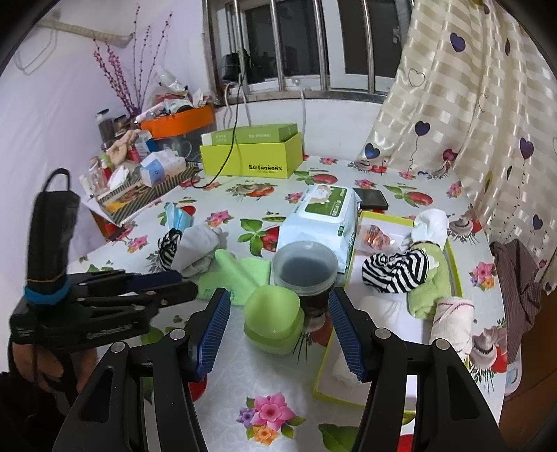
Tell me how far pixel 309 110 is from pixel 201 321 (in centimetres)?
65.1

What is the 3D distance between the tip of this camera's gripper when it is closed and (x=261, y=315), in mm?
58

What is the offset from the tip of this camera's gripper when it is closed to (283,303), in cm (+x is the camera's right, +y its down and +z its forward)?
(0.4, 2.2, 5.3)

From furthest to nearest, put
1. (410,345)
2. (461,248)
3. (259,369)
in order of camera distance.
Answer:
(461,248) → (259,369) → (410,345)

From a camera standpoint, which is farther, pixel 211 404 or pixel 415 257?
pixel 415 257

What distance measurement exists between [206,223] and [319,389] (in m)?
0.35

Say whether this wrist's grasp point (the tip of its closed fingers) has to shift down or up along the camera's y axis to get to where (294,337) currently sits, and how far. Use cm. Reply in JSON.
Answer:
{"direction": "down", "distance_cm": 5.3}

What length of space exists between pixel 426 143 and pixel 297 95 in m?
0.40

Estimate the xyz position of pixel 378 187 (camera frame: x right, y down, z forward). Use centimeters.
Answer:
(24.6, -11.9, 47.1)

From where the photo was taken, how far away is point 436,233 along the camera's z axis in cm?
25.3

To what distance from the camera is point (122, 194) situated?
61.5cm

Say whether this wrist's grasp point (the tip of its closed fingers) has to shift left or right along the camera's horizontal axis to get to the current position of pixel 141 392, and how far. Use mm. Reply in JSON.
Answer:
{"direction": "left", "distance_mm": 54}

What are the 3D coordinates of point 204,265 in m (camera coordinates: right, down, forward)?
(-0.104, 0.042, 0.293)

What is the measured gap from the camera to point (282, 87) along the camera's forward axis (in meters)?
0.56

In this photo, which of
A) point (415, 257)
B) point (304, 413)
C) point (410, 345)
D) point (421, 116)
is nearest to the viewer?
point (410, 345)

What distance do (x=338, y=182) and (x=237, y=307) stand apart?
0.39 metres

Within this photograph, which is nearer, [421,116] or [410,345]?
[410,345]

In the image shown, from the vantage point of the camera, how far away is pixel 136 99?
668mm

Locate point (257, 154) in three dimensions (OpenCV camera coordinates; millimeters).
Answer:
(-51, -210, 516)

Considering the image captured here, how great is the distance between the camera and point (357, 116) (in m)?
0.51

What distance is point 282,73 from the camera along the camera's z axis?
20.91 inches

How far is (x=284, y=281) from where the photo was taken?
204 millimetres

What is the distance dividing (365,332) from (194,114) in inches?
30.47

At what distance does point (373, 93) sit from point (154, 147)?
772 mm

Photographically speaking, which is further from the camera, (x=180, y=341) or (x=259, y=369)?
(x=259, y=369)

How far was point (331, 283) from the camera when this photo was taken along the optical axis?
205 mm

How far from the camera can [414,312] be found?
0.20m
